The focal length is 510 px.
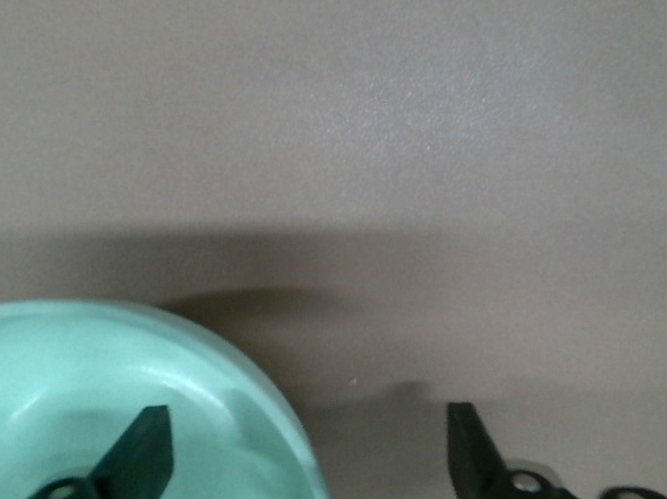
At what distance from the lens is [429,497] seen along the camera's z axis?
17.7 centimetres

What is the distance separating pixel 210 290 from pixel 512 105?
0.114m

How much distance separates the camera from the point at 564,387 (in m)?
0.172

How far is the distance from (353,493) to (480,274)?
0.284ft

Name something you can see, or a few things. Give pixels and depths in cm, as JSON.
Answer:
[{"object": "bowl", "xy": [50, 402], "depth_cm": 16.3}]

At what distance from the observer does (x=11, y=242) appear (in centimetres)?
16.6

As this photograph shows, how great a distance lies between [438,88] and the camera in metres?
0.159

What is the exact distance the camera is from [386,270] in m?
0.167

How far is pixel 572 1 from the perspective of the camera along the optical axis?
155mm

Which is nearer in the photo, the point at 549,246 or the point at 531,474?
the point at 531,474

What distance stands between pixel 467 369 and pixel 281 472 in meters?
0.069

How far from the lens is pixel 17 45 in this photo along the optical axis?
158mm

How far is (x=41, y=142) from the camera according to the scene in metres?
0.162

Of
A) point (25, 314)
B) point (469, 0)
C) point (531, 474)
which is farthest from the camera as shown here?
point (469, 0)

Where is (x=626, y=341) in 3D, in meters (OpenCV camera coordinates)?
(0.099, 0.031, 0.169)

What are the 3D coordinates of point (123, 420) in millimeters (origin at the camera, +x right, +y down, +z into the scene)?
(-68, 55, 167)

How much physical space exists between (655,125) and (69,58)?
7.41 inches

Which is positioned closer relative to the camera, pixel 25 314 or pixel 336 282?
pixel 25 314
